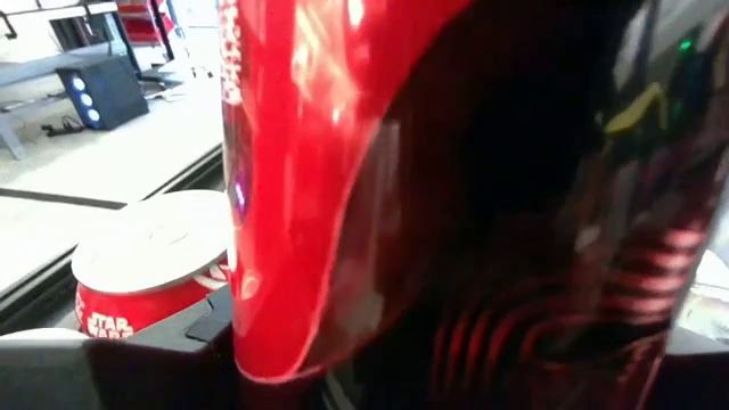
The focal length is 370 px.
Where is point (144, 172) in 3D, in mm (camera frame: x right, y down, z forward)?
(-1536, -251, 2513)

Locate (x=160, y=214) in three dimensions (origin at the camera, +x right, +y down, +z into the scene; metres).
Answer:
(-0.081, 0.002, 0.143)

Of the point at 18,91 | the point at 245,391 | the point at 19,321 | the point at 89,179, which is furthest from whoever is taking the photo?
the point at 18,91

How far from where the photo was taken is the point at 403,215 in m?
0.05

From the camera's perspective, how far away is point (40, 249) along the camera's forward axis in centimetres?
184.0

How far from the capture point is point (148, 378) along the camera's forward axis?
42 mm

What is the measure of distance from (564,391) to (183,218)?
135 mm

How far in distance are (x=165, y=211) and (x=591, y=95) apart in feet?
0.48

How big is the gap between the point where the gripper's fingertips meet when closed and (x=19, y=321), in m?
0.32

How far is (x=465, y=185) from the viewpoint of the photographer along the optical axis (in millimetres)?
48

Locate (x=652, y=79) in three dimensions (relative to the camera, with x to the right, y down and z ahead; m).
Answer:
(0.032, -0.015, 0.041)

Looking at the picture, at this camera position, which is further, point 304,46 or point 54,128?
point 54,128

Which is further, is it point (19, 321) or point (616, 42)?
point (19, 321)

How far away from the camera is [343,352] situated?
5.4cm

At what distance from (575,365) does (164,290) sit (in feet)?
0.37

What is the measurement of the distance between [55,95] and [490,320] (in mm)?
4515

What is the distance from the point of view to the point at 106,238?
132 millimetres

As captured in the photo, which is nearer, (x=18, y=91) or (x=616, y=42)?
(x=616, y=42)

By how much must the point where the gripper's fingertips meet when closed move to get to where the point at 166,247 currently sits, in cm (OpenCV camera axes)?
(-8.0, -0.6, 1.8)

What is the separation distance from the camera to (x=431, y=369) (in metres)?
0.05

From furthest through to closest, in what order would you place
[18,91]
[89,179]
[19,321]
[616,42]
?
1. [18,91]
2. [89,179]
3. [19,321]
4. [616,42]

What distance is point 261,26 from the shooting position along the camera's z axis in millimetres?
47

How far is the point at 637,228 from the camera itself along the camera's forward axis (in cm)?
4.7

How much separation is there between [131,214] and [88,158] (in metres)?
3.32

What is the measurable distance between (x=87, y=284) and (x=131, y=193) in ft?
8.47

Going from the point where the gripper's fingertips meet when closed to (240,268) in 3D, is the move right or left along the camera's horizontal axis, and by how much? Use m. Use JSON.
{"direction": "left", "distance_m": 0.030}

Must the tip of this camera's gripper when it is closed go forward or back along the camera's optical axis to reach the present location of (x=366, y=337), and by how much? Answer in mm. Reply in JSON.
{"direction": "back", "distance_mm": 56}
